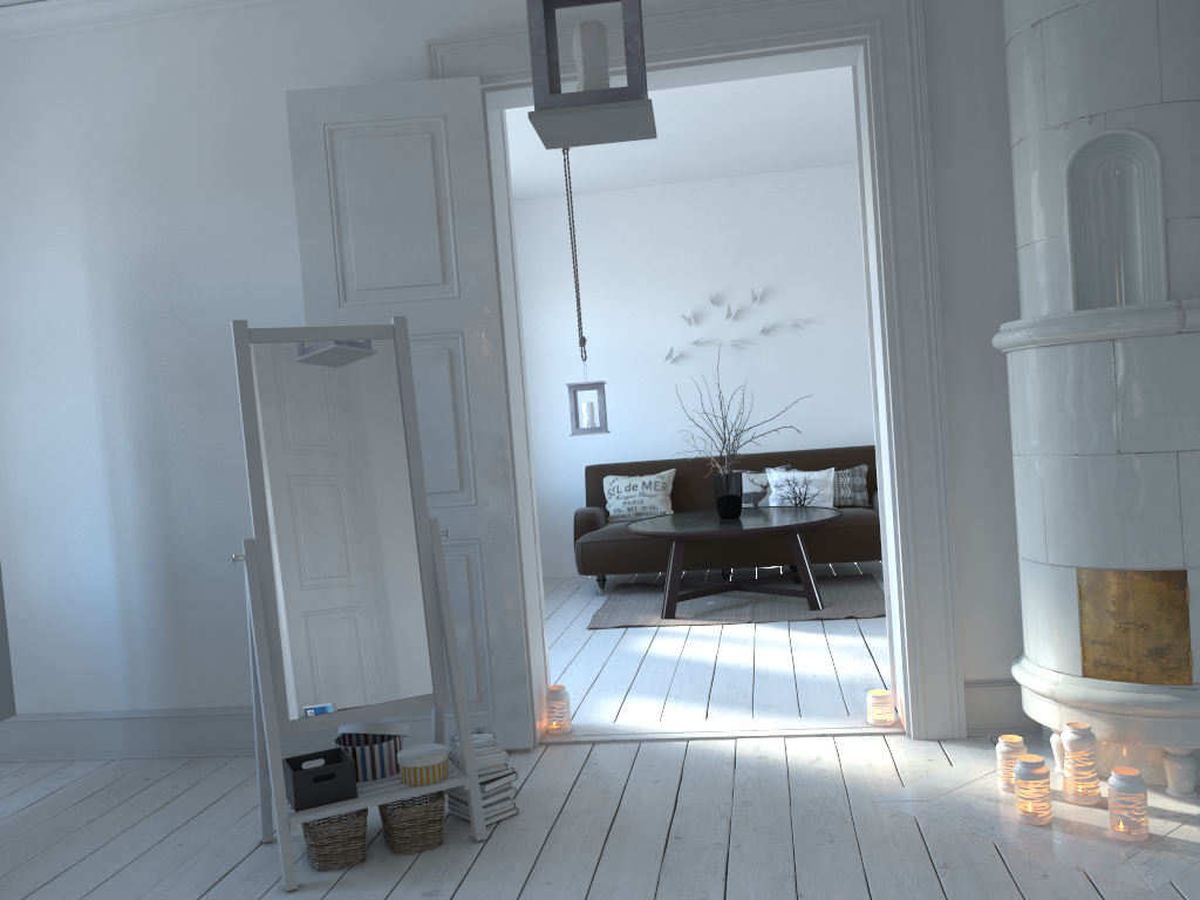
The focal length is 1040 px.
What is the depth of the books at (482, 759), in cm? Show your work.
Endpoints: (451, 759), (506, 753)
Real size ≈ 16.5 cm
Apparent size = √((506 - 451)² + (759 - 753)²) = 55 px
Distance from the camera = focal length · real size / apparent size = 1040 · 16.5 / 55 = 312.0 cm
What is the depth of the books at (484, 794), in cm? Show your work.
Endpoints: (446, 794), (515, 789)
Real size ≈ 20.6 cm
Apparent size = √((515 - 446)² + (794 - 789)²) = 69 px
Distance from the camera = focal length · real size / apparent size = 1040 · 20.6 / 69 = 310.5 cm
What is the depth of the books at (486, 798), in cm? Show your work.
Endpoints: (446, 799), (514, 794)
Real size ≈ 20.4 cm
Apparent size = √((514 - 446)² + (799 - 794)²) = 68 px
Distance from the camera = focal length · real size / apparent size = 1040 · 20.4 / 68 = 312.0 cm
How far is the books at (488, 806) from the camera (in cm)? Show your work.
Endpoints: (447, 807), (516, 808)
Real size ≈ 20.7 cm
Apparent size = √((516 - 447)² + (808 - 807)²) = 69 px
Distance from the camera = focal length · real size / apparent size = 1040 · 20.7 / 69 = 312.0 cm
